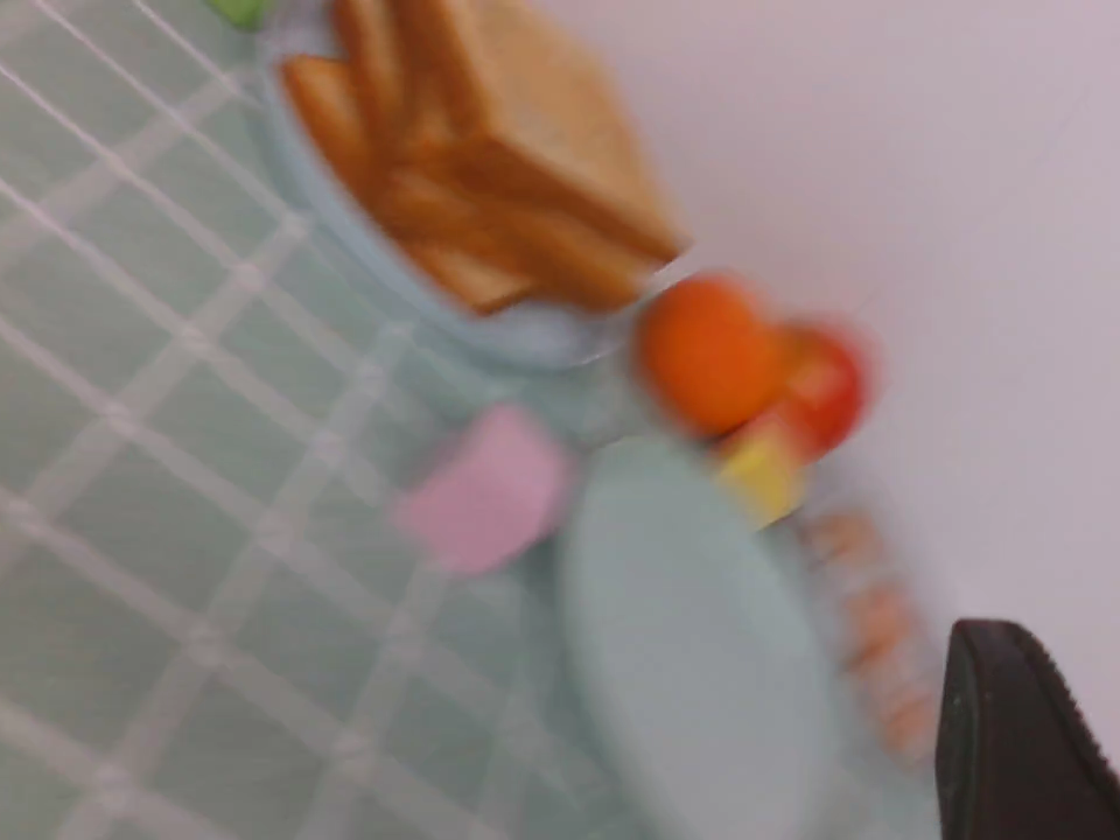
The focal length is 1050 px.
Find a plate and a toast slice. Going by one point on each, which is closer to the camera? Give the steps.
Plate: pixel (541, 336), depth ≈ 45.2 cm
Toast slice: pixel (319, 77), depth ≈ 37.2 cm
Comparison: 37.2 < 45.2
Answer: toast slice
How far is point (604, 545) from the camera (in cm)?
40.6
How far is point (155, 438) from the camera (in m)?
0.265
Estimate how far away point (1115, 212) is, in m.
0.561
